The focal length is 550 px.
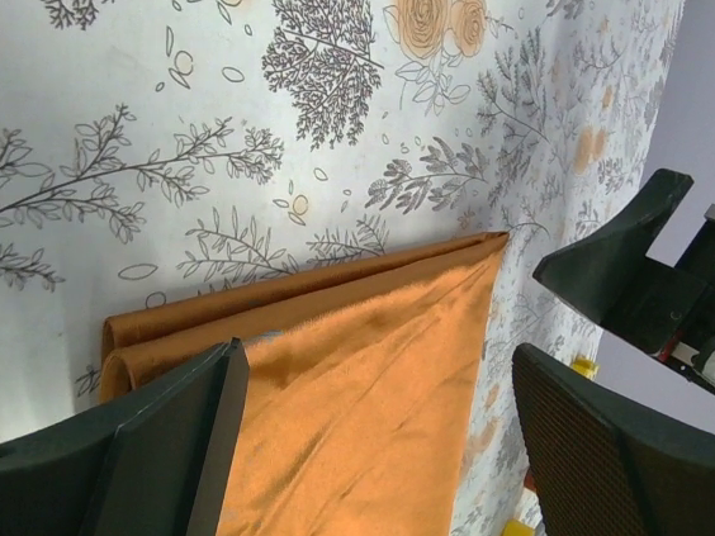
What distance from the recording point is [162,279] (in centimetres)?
16.2

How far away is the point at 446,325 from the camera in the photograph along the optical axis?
0.954 feet

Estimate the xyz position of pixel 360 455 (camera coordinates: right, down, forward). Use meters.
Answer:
(0.002, 0.094, 0.271)

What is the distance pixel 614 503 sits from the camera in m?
0.079

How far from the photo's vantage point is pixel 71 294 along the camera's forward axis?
14.2 cm

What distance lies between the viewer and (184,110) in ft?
0.503

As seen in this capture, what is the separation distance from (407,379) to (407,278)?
6.3 centimetres

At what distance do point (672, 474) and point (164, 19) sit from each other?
147 millimetres

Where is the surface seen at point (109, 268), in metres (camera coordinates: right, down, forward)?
(-0.066, 0.000, 0.148)

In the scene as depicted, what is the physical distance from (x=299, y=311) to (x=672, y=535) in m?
0.148

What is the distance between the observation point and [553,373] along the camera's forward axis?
112 millimetres

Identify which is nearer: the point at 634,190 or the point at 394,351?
the point at 394,351

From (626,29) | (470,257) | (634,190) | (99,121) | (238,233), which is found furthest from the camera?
(634,190)

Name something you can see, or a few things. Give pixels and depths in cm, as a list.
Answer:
- napkin (350, 439): 25.9 cm

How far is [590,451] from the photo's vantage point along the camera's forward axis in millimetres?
89

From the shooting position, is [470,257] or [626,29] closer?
[470,257]

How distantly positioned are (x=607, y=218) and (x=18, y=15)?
0.545m

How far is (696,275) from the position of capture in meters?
0.302
